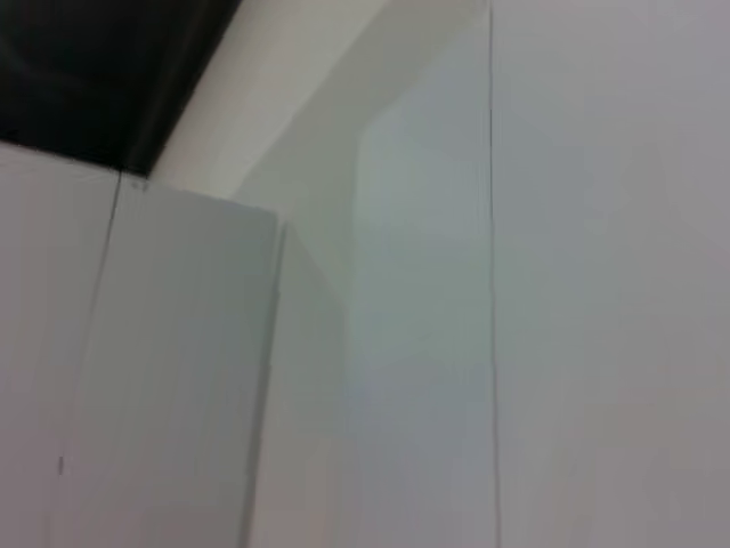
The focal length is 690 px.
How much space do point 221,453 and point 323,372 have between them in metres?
0.341

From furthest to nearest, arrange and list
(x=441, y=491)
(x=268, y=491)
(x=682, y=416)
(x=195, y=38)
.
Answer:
(x=195, y=38) → (x=268, y=491) → (x=441, y=491) → (x=682, y=416)

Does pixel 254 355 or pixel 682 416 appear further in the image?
pixel 254 355

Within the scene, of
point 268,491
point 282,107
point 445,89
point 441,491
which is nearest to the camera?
point 441,491

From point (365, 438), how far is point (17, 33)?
2645 mm

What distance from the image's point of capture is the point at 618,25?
29.43 inches

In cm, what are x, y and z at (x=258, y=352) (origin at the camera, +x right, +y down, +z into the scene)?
(-24.5, 16.3, 148.2)

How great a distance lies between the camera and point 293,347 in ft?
4.474

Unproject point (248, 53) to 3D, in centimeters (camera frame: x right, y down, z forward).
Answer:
(-38.4, -68.7, 214.0)

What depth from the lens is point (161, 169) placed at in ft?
9.776

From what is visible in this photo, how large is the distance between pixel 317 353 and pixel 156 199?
1.754ft

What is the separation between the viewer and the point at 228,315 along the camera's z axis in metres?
1.485

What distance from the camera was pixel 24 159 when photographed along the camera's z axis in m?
1.423

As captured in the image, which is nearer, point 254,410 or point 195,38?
point 254,410

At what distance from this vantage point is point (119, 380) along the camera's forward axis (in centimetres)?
137.0

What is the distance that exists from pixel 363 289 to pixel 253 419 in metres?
0.474

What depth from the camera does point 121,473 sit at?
1322 millimetres

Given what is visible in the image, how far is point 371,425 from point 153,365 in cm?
58.6

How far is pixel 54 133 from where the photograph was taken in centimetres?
344.7

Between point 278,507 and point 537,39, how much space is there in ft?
2.954

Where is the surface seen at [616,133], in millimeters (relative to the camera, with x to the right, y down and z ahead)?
(251, -148, 718)

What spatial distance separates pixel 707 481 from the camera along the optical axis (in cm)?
54.8

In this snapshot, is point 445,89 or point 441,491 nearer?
point 441,491
